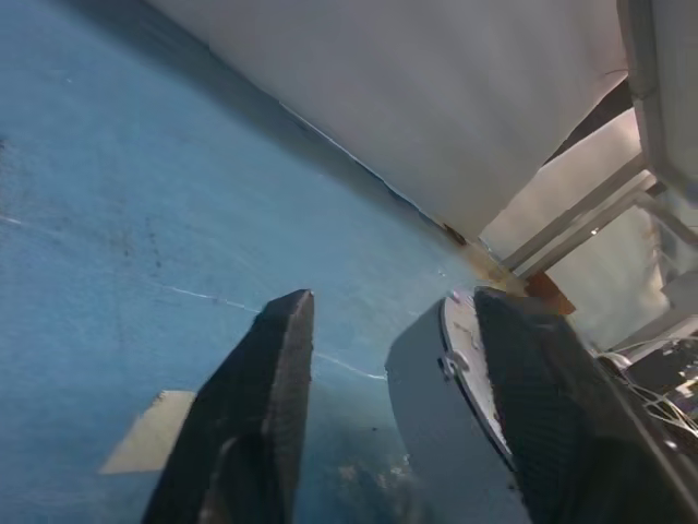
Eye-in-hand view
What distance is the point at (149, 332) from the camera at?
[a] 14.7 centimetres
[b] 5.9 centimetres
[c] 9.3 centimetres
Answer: [a]
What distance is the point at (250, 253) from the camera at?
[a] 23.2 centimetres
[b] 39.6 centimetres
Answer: [a]
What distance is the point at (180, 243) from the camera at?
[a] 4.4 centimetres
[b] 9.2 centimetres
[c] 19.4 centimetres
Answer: [c]
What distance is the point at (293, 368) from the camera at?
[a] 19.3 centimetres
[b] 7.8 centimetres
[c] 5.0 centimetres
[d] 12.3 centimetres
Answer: [b]
